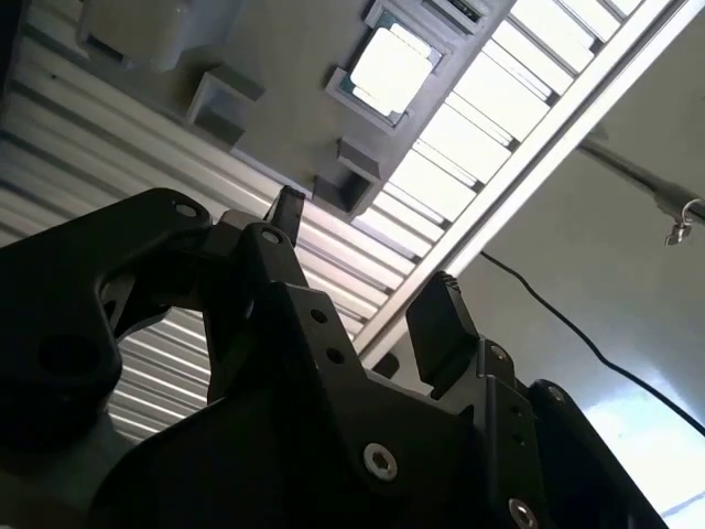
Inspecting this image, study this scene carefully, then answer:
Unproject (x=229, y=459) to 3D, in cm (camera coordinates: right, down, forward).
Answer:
(-1.7, 2.8, 6.1)

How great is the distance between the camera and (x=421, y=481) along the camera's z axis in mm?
70

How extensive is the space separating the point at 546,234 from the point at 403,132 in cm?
51.4

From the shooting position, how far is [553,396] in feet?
0.356

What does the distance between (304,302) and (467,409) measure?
4.3 centimetres

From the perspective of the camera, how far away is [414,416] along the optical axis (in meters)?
0.080

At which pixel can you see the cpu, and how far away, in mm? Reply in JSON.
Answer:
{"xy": [387, 68], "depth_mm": 276}

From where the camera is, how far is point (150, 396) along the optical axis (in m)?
0.461

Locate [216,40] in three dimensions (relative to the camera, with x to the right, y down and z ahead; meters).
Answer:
(-0.082, -0.136, 0.262)

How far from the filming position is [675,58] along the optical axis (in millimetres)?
578

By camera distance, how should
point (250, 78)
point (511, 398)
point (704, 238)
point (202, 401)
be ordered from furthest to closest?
point (704, 238) > point (202, 401) > point (250, 78) > point (511, 398)

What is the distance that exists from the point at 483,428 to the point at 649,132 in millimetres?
712

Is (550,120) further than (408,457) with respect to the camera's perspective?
Yes

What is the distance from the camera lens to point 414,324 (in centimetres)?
15.0

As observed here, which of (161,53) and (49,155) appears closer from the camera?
(161,53)

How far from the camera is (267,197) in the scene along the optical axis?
0.345 metres

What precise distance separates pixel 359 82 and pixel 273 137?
74 millimetres

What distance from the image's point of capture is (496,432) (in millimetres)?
80
